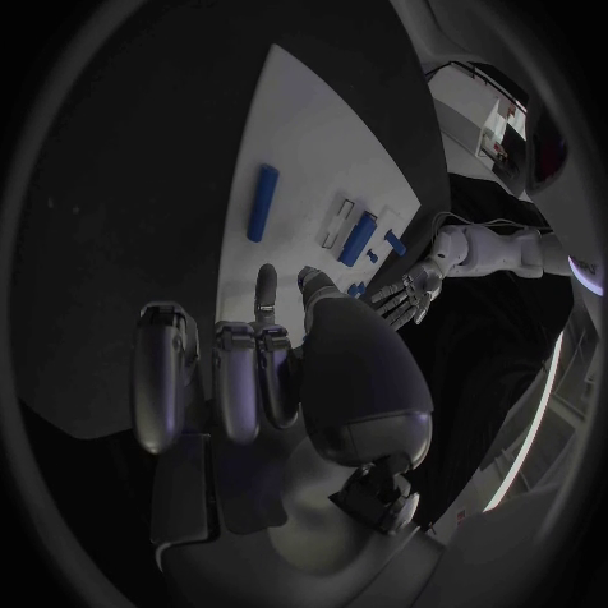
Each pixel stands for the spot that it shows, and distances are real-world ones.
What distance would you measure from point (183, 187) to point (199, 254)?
0.058 metres

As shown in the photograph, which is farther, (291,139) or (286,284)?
(286,284)

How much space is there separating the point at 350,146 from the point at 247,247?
5.52 inches

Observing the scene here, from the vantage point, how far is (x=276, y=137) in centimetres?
11.1

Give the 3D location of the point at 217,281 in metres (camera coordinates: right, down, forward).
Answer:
(-0.097, -0.020, 0.179)

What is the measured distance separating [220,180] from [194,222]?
1.42 inches

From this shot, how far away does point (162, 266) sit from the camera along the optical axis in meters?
0.125

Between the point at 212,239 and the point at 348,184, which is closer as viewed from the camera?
the point at 212,239

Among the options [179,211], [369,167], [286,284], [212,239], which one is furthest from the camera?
[286,284]

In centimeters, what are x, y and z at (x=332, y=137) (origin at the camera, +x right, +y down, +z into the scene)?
(2.8, -12.7, 13.4)

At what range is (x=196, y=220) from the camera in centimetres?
12.0

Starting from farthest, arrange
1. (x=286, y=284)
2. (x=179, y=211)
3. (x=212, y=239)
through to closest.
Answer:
(x=286, y=284) > (x=212, y=239) > (x=179, y=211)

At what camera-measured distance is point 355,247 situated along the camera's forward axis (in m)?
0.228

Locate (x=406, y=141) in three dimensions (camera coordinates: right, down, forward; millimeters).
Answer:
(150, -188, 181)

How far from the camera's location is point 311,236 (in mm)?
213

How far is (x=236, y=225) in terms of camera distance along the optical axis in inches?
5.71

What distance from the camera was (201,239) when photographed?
0.135 m

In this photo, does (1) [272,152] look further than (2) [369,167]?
No

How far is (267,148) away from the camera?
11.4cm

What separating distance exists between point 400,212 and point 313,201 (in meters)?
0.232

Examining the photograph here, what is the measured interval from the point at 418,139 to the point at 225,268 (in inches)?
12.48

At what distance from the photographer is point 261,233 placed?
148mm

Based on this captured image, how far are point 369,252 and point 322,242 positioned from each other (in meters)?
0.122
